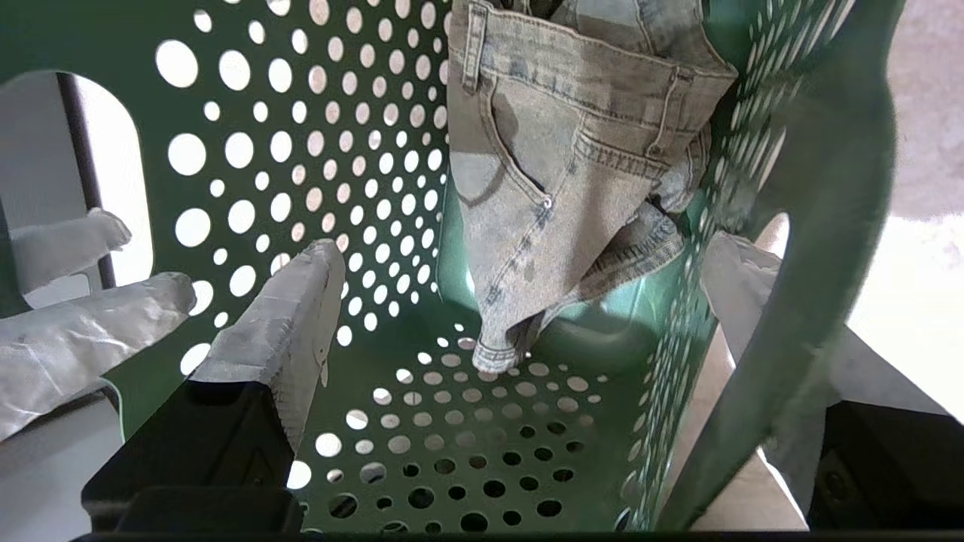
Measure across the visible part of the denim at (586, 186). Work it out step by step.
True size ~ 17.9 cm
Endpoints: (455, 186), (695, 186)
Apparent size = 695 - 455 = 240 px
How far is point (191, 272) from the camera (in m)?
0.23
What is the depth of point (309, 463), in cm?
30.1
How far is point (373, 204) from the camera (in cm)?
37.4
